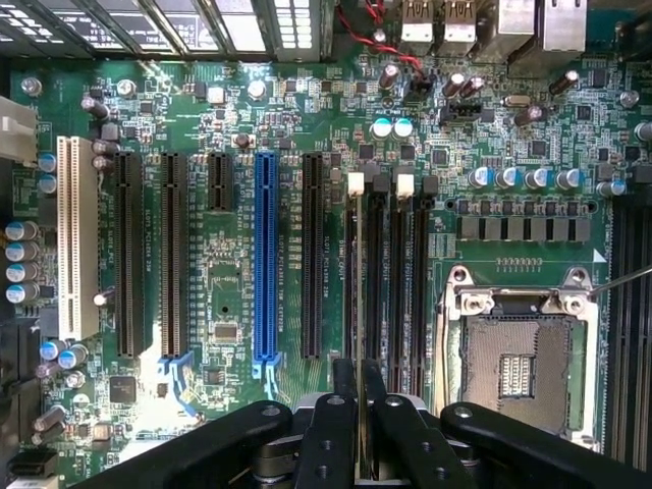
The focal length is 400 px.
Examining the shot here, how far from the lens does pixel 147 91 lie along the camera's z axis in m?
0.179

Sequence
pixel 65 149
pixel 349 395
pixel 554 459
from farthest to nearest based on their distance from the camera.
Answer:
pixel 65 149 → pixel 349 395 → pixel 554 459

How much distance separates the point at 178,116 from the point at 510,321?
0.584ft

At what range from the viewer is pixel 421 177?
18.2 centimetres

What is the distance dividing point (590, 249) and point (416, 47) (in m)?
0.122

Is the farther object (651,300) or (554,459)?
(651,300)

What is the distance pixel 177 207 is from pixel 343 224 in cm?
7.3

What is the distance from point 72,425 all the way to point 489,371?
0.194m

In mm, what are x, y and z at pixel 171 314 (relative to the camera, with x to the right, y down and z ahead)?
(-68, 29, 176)

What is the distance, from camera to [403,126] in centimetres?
17.3

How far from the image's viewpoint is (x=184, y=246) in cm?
17.9

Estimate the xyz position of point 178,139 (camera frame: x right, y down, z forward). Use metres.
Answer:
(-0.066, -0.050, 0.180)

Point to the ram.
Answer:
(357,337)

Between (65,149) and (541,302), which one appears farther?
(541,302)

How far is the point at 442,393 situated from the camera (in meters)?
0.185

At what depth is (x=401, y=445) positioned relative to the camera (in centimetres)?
8.5

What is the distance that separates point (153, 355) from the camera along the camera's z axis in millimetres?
183

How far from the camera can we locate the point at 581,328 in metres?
0.186
